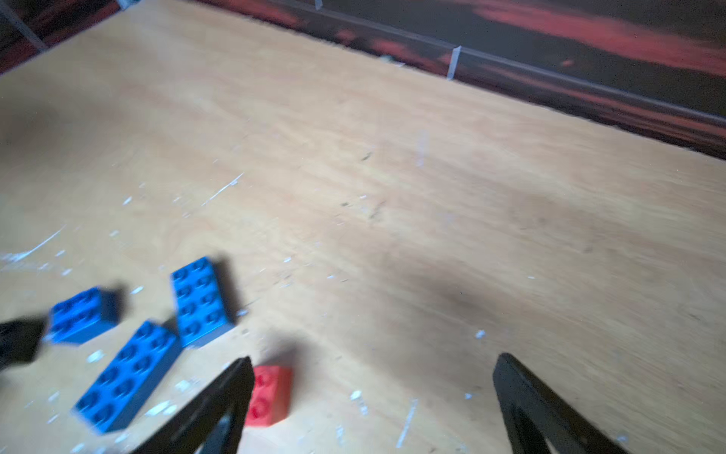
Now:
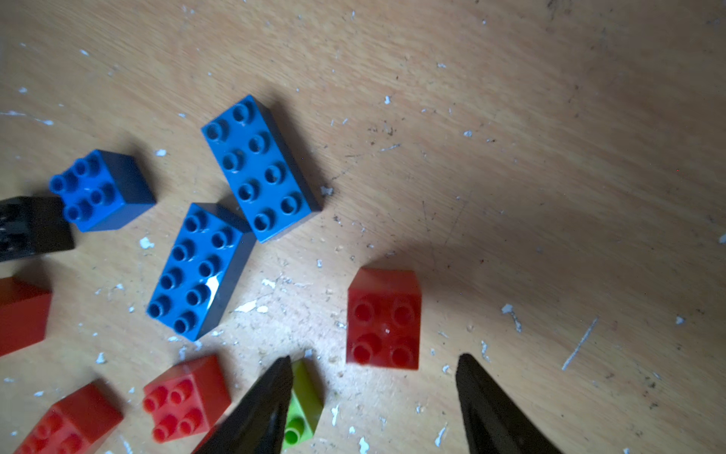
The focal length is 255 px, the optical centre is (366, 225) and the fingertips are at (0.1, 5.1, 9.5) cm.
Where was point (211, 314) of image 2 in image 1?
[126, 409]
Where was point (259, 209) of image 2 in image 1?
[191, 321]
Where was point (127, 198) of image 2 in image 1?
[101, 318]
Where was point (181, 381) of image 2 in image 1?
out of view
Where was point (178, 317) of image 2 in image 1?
[99, 410]
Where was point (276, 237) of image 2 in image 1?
[198, 344]
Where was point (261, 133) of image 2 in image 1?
[206, 276]
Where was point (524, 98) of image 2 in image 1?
[361, 259]
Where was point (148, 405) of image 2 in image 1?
out of view
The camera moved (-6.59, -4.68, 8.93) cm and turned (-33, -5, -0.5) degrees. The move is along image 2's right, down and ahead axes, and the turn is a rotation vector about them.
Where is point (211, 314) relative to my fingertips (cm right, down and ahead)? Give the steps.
Same point in image 1: (126, 409)
Lens distortion: small, but non-square pixels can throw off triangulation
Depth ~ 13.9 cm
Right of the camera ~ -8.5 cm
Down from the camera ~ 4.6 cm
From the fingertips = (right, down, depth) - fingertips = (-8.5, 4.6, 13.9) - (0.1, 5.1, 9.5) = (-8.6, -0.5, 4.4) cm
Between the fingers? no
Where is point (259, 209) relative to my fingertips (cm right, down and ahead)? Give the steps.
Same point in image 1: (191, 321)
Lens distortion: small, but non-square pixels can throw off triangulation
Depth ~ 12.8 cm
Right of the camera = (x - centre x) * depth / focal length = (259 - 366) * 12.8 / 255 = -5.4 cm
Down from the camera = (y - centre y) * depth / focal length = (209 - 225) * 12.8 / 255 = -0.8 cm
From the fingertips = (right, down, depth) - fingertips = (-5.4, -0.8, 12.8) - (0.1, 5.1, 9.5) = (-5.5, -5.9, 3.3) cm
Between the fingers? no
